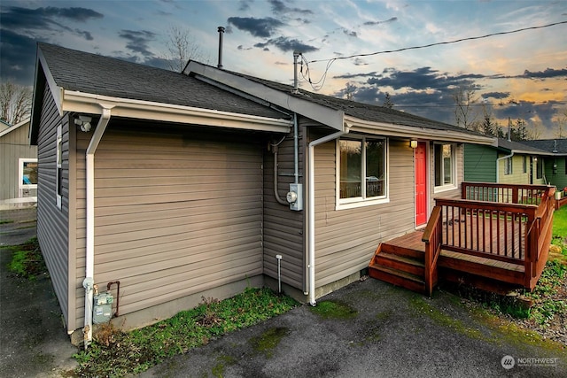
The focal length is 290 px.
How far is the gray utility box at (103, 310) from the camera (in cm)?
338.1
